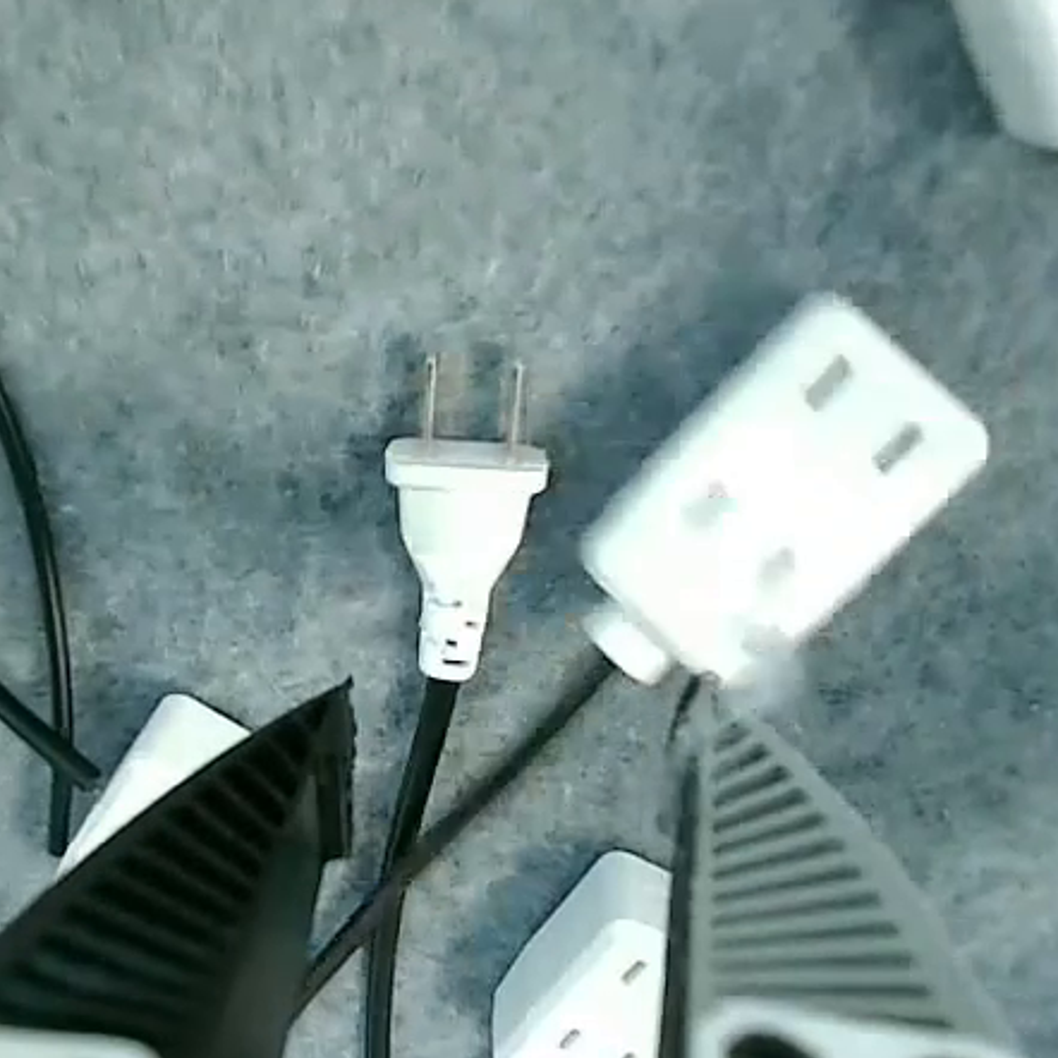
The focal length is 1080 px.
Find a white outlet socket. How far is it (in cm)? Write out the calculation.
Position in the image: (783, 513)
Edges: (614, 662), (914, 362)
Size in pixels = √((914 - 614)² + (662 - 362)²) = 424 px
Actual size ≈ 6.2 cm
Depth = focal length × actual size / size in pixels = 1080 × 6.2 / 424 = 15.8 cm
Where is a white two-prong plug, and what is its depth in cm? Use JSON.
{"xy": [465, 470], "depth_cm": 16.3}
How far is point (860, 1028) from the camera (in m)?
0.08
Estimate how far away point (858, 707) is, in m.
0.19
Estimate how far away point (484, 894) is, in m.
0.21
